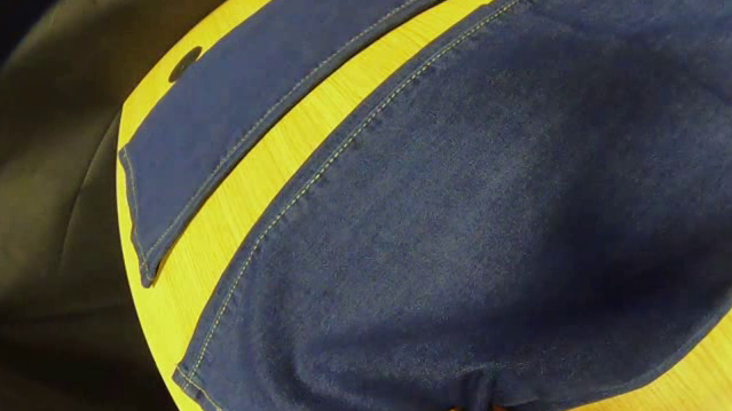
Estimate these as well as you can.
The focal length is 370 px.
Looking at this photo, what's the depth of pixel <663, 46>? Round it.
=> about 0.12 m
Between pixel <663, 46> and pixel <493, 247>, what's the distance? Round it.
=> about 0.15 m
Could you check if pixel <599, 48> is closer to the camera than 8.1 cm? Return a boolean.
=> false
